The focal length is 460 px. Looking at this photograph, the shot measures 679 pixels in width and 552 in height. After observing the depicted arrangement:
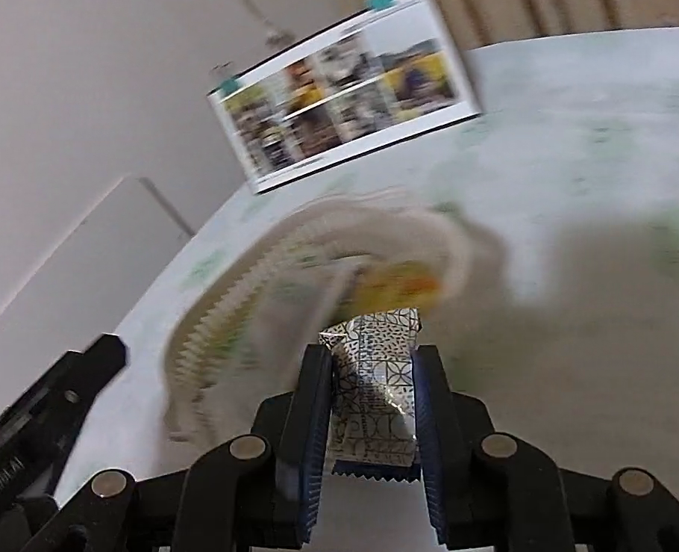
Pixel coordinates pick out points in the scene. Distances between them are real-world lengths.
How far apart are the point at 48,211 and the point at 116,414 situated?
2.068 feet

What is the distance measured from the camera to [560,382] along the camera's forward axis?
20.3 centimetres

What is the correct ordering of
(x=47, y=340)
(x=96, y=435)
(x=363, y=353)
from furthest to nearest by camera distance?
1. (x=47, y=340)
2. (x=96, y=435)
3. (x=363, y=353)

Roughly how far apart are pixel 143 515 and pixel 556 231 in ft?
0.904

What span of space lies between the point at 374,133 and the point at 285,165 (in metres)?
0.118

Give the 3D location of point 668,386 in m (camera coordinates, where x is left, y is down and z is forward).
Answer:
(-0.149, 0.054, 0.166)

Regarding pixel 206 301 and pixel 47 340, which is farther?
pixel 47 340

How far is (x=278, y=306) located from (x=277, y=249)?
0.084 meters

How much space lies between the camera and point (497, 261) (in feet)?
0.924

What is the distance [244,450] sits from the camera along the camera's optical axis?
0.080 meters

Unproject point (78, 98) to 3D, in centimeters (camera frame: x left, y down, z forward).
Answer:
(55.3, -35.7, 79.6)

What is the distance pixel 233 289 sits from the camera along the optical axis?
0.301 metres

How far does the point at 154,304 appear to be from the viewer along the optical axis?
1.653ft

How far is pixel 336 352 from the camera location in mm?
123

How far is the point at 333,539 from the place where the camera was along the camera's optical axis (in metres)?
0.208

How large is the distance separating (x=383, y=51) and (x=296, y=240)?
24.8 centimetres

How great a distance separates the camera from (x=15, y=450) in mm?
129

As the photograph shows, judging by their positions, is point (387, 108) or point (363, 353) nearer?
point (363, 353)

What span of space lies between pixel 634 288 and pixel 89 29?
1032mm

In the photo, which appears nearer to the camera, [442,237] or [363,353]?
[363,353]

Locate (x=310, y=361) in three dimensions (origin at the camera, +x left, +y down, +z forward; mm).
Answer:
(7, 21, 113)

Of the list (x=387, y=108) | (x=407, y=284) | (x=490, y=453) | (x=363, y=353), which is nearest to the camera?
(x=490, y=453)

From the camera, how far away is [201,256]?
522 millimetres
